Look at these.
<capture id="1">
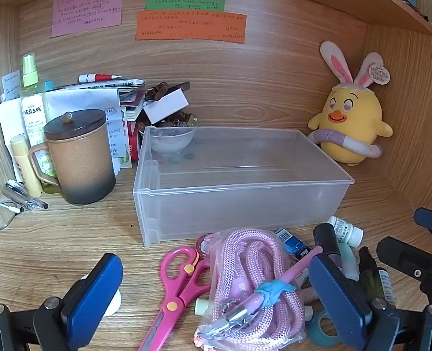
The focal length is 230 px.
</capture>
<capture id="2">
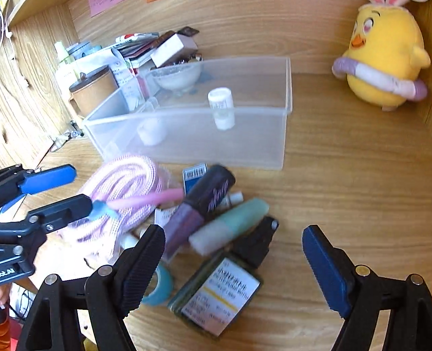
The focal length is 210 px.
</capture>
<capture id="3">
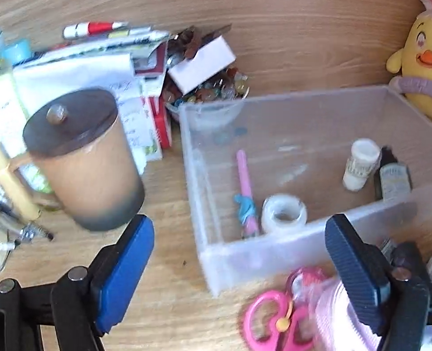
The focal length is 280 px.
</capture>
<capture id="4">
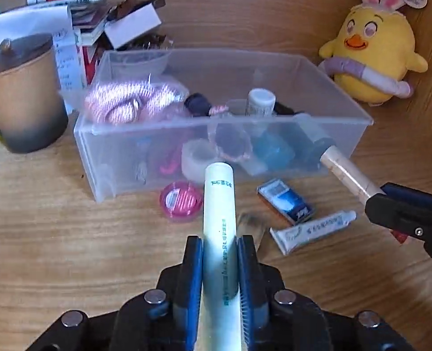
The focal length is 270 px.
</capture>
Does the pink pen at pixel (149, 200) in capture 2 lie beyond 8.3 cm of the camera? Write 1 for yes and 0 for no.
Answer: 1
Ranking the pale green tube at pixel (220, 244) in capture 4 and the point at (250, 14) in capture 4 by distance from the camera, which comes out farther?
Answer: point at (250, 14) in capture 4
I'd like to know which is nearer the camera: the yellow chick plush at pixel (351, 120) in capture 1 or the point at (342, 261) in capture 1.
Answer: point at (342, 261) in capture 1
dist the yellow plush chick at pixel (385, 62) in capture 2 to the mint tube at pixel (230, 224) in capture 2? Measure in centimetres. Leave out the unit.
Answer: 27.6
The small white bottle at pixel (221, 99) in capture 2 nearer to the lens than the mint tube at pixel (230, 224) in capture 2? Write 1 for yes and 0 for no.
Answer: 0
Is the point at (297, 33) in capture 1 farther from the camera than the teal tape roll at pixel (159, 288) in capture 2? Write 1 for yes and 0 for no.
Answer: 1
